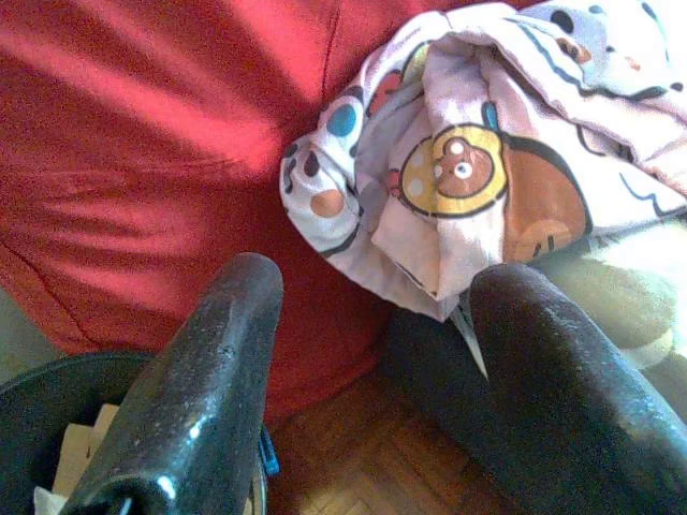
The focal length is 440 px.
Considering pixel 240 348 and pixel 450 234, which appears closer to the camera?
pixel 240 348

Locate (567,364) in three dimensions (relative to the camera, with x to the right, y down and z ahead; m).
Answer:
(0.034, 0.016, 0.065)

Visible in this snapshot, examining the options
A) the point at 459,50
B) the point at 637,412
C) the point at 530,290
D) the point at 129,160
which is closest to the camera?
the point at 637,412

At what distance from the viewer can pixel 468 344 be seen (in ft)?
1.494

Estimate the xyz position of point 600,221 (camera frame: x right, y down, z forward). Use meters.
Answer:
(0.188, -0.027, 0.309)

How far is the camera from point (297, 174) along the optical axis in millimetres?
361

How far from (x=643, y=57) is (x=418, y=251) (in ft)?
0.861

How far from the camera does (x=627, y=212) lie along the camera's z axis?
31.3cm

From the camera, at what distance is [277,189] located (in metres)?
0.394

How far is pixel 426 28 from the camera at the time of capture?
0.384 meters

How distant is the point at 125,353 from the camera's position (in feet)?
1.352

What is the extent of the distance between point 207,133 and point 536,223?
0.245m

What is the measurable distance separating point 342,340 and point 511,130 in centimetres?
38.7

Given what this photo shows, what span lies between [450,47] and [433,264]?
18.3 cm

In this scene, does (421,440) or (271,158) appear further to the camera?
(421,440)

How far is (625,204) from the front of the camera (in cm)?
31.2

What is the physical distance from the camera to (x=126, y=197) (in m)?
0.305

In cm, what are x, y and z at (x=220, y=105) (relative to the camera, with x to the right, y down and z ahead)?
(-8.5, -10.7, 30.0)

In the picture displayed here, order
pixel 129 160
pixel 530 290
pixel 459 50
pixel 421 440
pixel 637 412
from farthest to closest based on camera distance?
pixel 421 440
pixel 459 50
pixel 129 160
pixel 530 290
pixel 637 412

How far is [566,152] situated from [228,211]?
0.274 meters

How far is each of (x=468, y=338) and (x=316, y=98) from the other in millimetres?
283

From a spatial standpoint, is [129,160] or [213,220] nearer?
[129,160]

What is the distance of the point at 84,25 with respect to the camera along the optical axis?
0.208 metres
